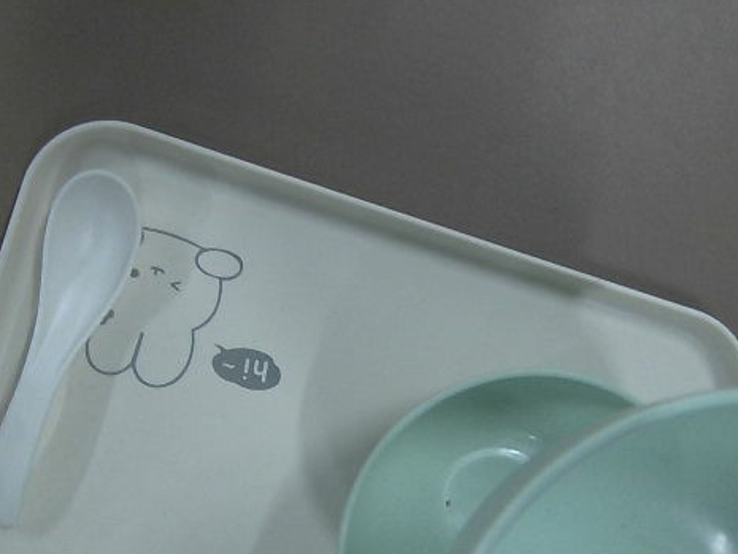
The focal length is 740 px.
What's the camera depth reading for point (0, 329)? Report lengths in cm. Return JSON.
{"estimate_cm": 28.7}
How far back from the lens is point (175, 88)? Report lengths in cm. Return JSON.
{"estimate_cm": 30.1}
depth of point (413, 94)
Report lengths in cm. Return JSON.
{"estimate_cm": 30.9}
